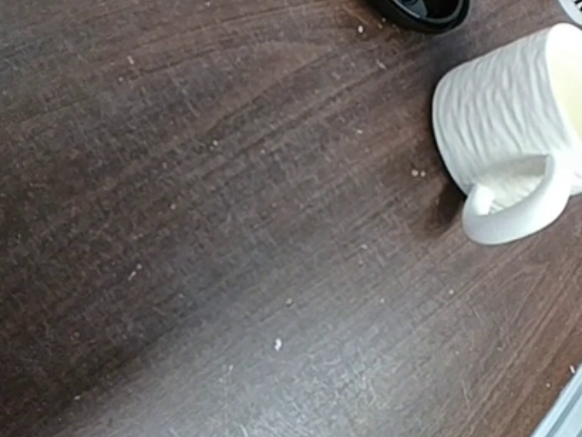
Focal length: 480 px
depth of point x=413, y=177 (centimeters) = 25.6
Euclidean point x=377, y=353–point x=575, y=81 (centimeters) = 19.7
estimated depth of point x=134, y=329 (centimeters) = 18.1
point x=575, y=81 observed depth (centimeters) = 24.4
